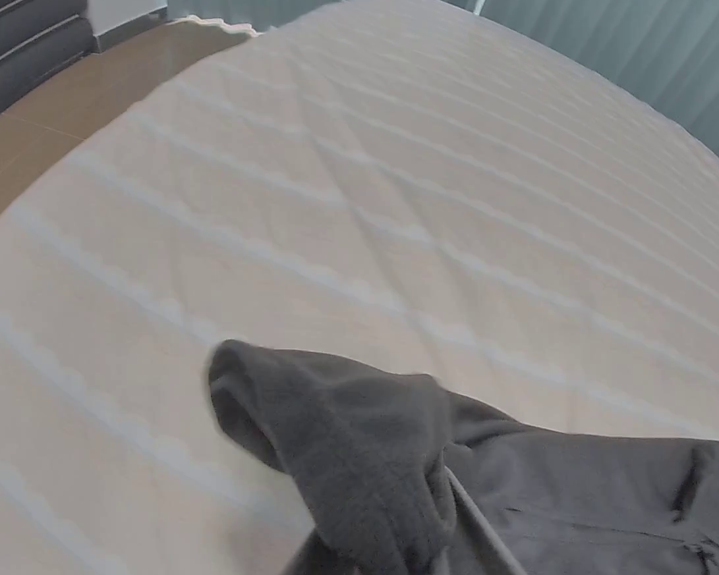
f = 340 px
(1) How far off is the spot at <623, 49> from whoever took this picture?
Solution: 918 mm
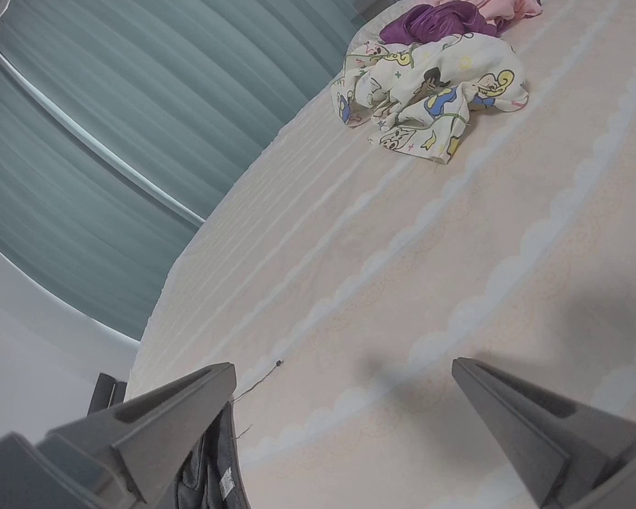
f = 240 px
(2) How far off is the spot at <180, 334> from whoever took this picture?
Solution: 479 mm
